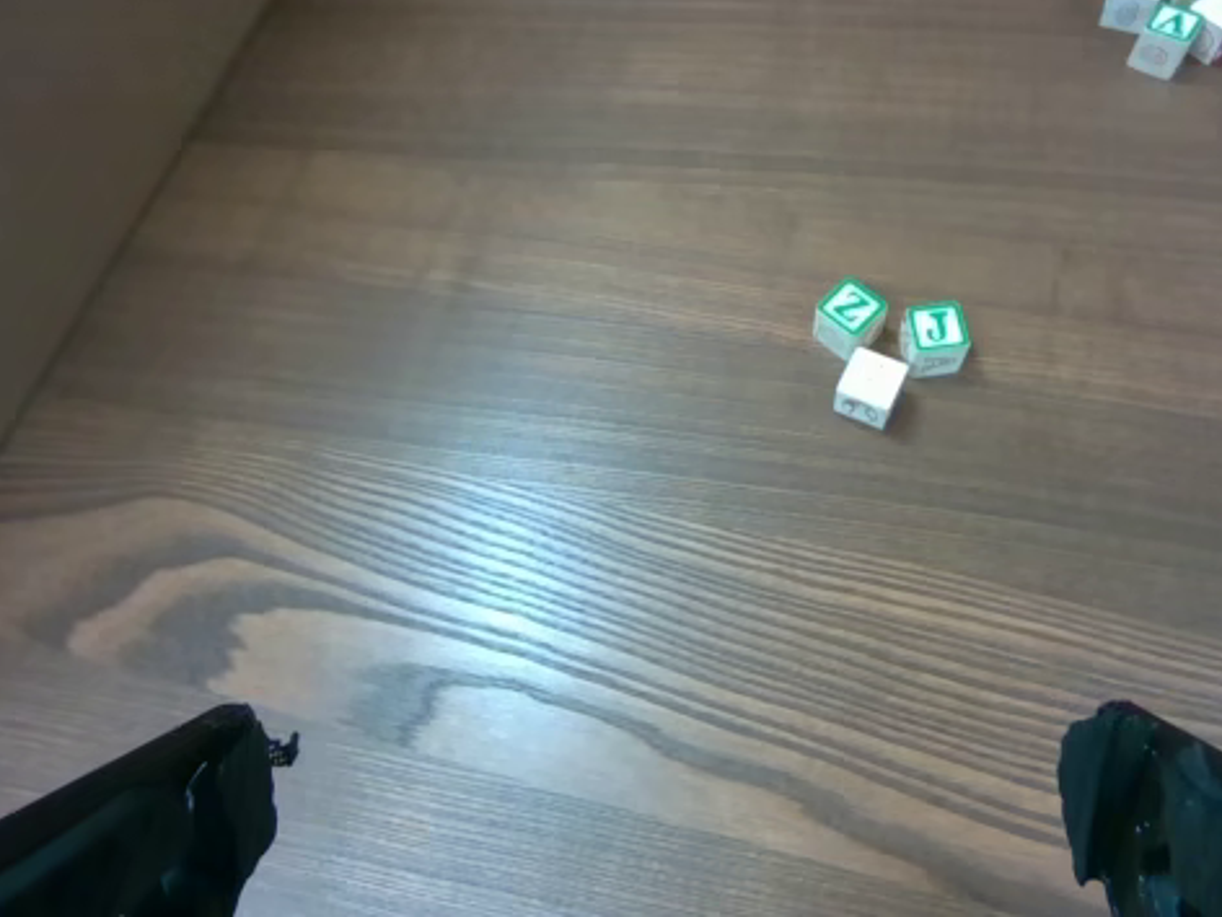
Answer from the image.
[request] the green-faced wooden cube near (933, 335) broader than 0.054 m
Format: JSON
[reply] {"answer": false}
